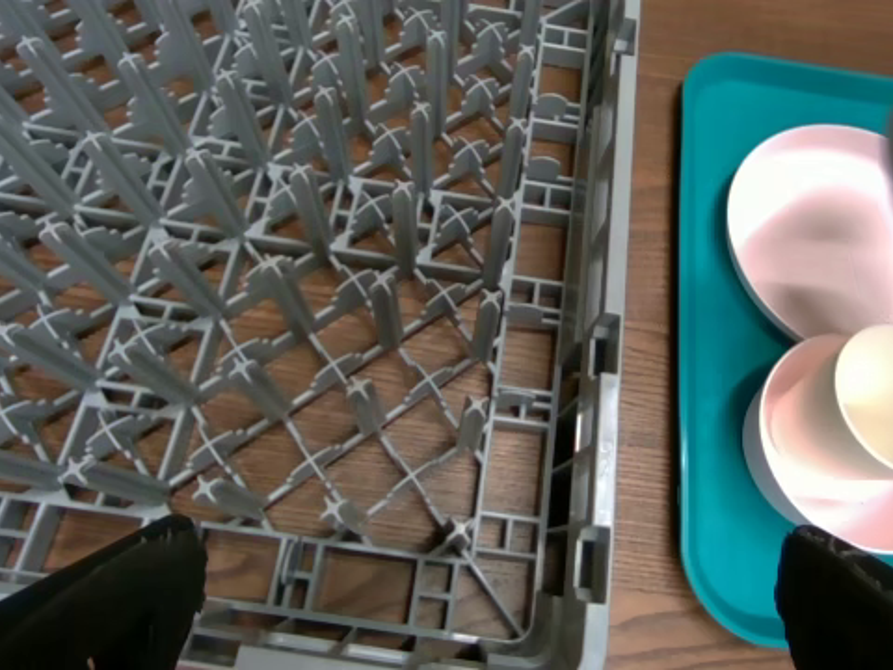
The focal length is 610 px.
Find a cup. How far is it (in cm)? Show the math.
Location: (882, 415)
Opposite edges: (879, 326), (879, 479)
Size in the image = 479 − 326 = 153 px
Physical size ≈ 7.5 cm
Depth = focal length × physical size / size in the image = 610 × 7.5 / 153 = 29.9 cm
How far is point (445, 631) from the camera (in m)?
0.299
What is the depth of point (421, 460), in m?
0.341
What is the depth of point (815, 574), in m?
0.085
